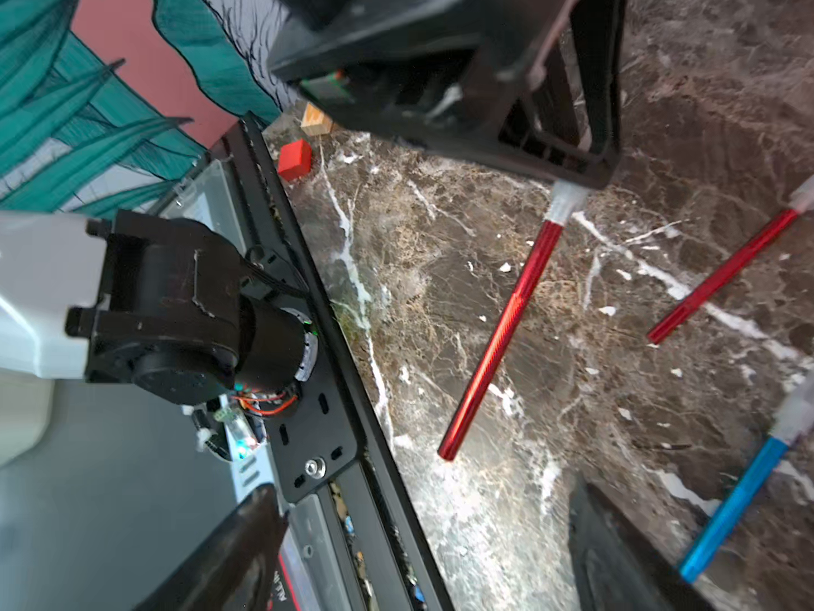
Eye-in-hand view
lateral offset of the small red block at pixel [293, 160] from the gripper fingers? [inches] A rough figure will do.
left: 5 inches
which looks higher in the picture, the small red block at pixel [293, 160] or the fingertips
the small red block at pixel [293, 160]
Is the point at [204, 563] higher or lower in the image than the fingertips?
lower
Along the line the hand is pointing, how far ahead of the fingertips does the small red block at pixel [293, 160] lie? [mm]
approx. 326 millimeters
